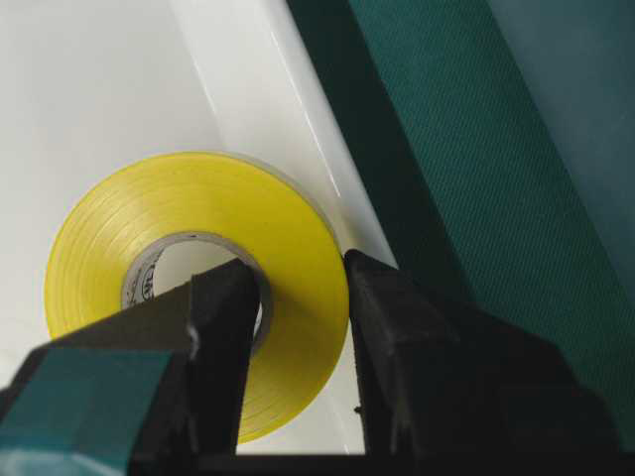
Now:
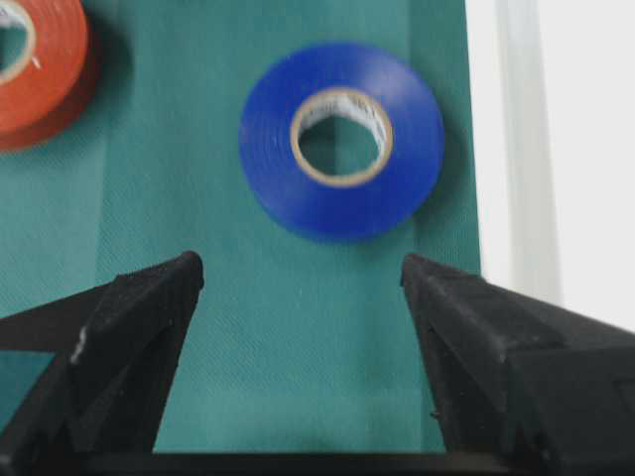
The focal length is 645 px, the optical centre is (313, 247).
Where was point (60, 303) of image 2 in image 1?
on the gripper
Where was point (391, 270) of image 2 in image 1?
out of view
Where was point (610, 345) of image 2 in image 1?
on the gripper
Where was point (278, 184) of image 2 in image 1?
out of view
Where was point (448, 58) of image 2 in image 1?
out of view
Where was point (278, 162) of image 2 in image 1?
out of view
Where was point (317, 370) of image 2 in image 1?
out of view
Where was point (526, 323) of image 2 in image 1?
on the gripper
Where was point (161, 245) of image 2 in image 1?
out of view
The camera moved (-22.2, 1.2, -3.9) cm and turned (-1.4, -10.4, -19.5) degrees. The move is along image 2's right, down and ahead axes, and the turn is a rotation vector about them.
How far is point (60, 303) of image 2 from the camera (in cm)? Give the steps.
Same point in image 1: it moves with the camera, so can't triangulate
Depth by eye ~ 11.0 cm
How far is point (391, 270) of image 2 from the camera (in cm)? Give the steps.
Same point in image 1: out of view, so can't triangulate
Depth by eye ~ 24.3 cm
